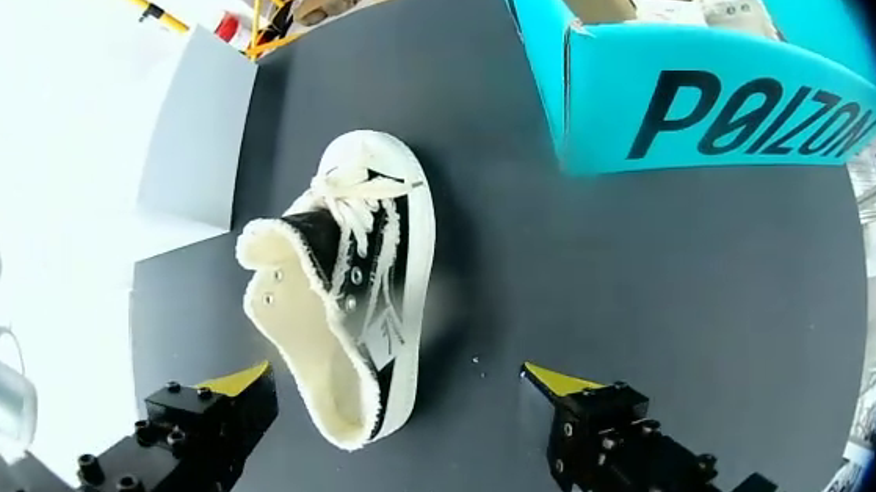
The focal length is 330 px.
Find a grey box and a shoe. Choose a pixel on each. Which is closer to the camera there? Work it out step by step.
Grey box: pixel (193, 135), depth ≈ 33.6 cm
Shoe: pixel (351, 300), depth ≈ 19.1 cm
Depths: 19.1 < 33.6
Answer: shoe
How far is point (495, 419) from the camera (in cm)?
22.3
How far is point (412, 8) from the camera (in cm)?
32.9
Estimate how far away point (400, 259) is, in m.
0.234
